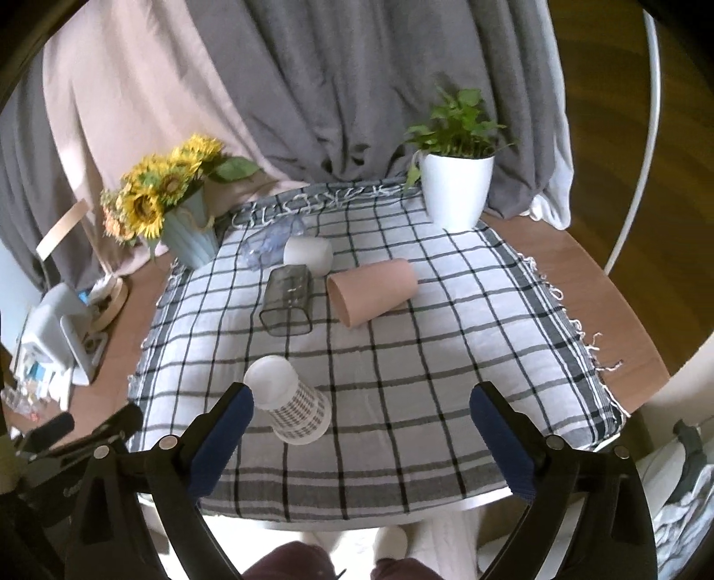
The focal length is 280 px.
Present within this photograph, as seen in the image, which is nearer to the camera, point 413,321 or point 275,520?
point 275,520

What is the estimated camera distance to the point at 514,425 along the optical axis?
2.82 inches

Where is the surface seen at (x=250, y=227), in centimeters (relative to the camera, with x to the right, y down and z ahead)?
(-26.5, -19.0, 60.5)

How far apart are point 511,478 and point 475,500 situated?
215 mm

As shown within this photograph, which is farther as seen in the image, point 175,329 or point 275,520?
point 175,329

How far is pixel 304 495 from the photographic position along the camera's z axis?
0.23 m

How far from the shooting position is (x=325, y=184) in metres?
0.60

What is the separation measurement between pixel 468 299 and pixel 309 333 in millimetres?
232

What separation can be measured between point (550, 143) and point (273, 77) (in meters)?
0.55

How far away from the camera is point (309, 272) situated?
0.40m

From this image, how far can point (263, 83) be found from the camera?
1.239 ft

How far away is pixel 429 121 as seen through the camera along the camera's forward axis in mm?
493

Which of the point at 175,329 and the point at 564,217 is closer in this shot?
the point at 175,329

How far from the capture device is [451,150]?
41.2 cm

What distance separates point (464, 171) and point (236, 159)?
452 millimetres

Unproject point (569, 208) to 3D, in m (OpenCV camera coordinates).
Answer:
(0.448, -0.212, 0.437)

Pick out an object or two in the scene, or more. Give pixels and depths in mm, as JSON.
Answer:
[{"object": "checked cup", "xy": [292, 404], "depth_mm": 226}, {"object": "tablecloth", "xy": [446, 357], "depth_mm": 322}]

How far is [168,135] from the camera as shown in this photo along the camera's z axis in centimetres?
42.2
